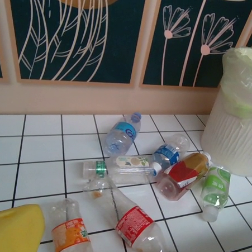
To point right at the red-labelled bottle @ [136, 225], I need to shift 2.5 cm to the left and 24.8 cm down.
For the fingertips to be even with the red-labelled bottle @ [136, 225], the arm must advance 21.3 cm.
